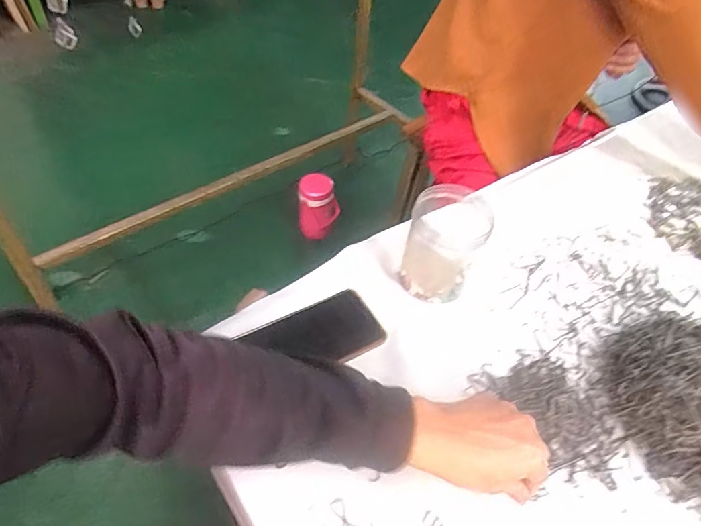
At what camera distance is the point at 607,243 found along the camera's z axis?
27.30 inches

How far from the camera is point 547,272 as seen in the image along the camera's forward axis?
64.3 centimetres

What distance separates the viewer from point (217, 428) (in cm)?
32.9

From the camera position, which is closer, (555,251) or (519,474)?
(519,474)

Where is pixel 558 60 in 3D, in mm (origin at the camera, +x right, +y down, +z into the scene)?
(362, -354, 870)

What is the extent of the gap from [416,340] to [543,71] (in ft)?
1.96

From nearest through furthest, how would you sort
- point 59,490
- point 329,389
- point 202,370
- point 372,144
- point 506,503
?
1. point 202,370
2. point 329,389
3. point 506,503
4. point 59,490
5. point 372,144

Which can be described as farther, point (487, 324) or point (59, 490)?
point (59, 490)

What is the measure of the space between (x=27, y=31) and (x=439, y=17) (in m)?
2.17

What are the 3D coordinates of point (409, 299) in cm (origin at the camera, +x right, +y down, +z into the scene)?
(7.1, 4.4, 59.8)

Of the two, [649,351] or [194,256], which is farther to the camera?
[194,256]

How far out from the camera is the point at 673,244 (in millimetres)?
701

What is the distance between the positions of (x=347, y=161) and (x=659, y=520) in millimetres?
1731

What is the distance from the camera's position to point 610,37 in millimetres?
829

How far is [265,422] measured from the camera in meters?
0.34

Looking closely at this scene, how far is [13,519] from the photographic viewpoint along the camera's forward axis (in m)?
1.05

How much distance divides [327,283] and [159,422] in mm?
301

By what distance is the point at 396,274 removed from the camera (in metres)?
0.62

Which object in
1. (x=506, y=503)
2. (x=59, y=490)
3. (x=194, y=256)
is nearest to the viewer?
(x=506, y=503)

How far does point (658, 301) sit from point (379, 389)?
0.44 m

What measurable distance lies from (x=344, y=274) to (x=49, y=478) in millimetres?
943

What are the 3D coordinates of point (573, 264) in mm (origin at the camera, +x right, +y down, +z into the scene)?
(294, 2, 659)

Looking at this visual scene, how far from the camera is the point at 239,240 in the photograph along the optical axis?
5.671 feet
